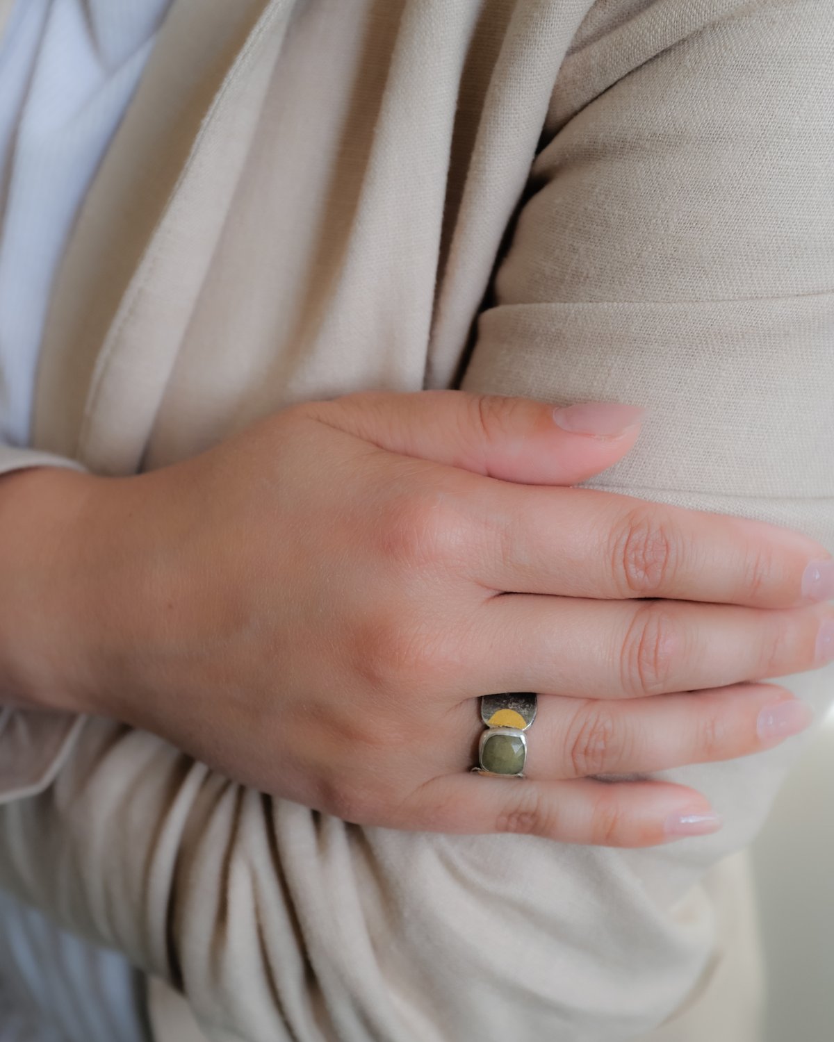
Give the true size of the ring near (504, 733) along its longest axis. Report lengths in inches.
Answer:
0.7 in
